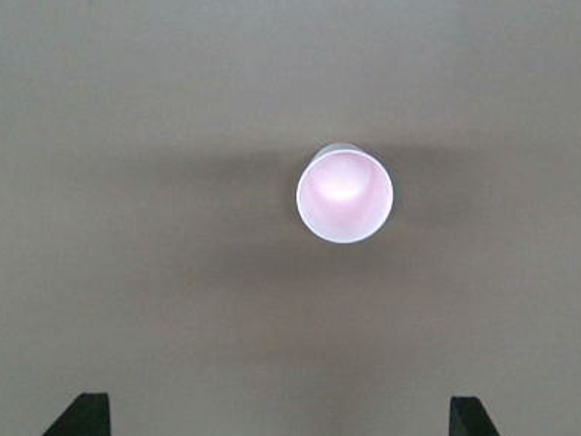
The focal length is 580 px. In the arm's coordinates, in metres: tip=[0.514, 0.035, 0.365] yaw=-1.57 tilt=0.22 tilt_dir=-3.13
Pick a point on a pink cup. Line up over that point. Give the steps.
Pink cup: at (346, 189)
Spot straight below the gripper: (306, 135)
Gap right in the picture ≈ 0.036 m
Gap up in the picture ≈ -0.051 m
Picture right, in the arm's axes = (cos(yaw), sin(yaw)) = (cos(-1.57), sin(-1.57)) = (0.001, -1.000)
Picture up, in the arm's axes = (-sin(yaw), cos(yaw)) = (1.000, 0.001)
Move = gap right * picture right + gap up * picture up = 0.036 * (0.001, -1.000) + (-0.051) * (1.000, 0.001) = (-0.051, -0.036) m
Target = tip + move = (0.514, 0.035) + (-0.051, -0.036) = (0.463, -0.001) m
Length of the move = sqrt((-0.051)^2 + (-0.036)^2) = 0.062 m
Lined up before moving (within 0.02 m)? 0.062 >= 0.02, so no
